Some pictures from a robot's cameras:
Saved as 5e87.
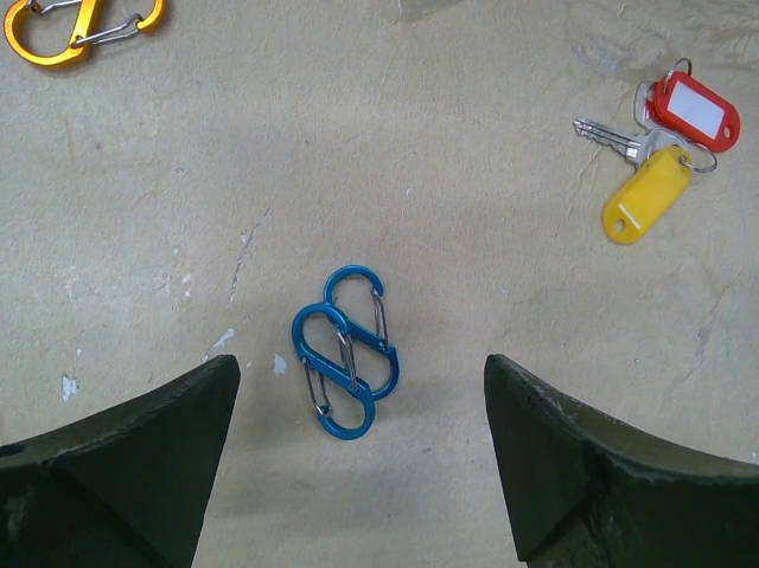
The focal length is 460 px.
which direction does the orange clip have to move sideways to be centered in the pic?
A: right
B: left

A

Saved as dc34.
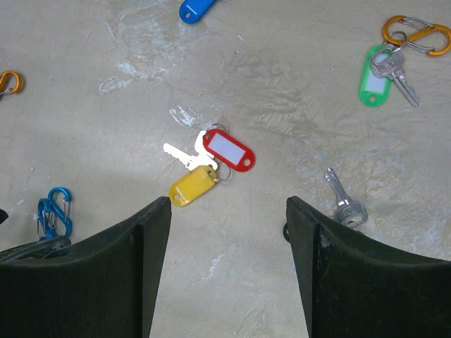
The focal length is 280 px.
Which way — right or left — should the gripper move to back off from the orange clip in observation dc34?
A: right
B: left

B

